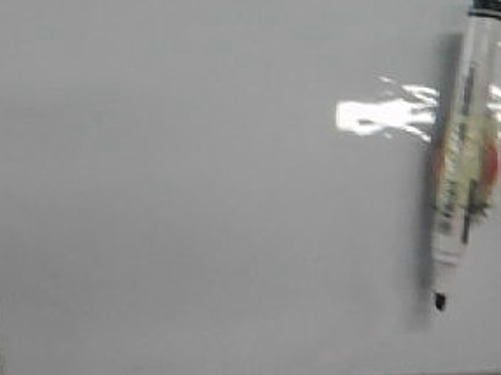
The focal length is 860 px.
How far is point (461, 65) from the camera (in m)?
0.37
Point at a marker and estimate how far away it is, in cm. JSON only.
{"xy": [466, 155], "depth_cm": 36.6}
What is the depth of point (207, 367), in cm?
38.4
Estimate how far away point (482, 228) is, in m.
0.39
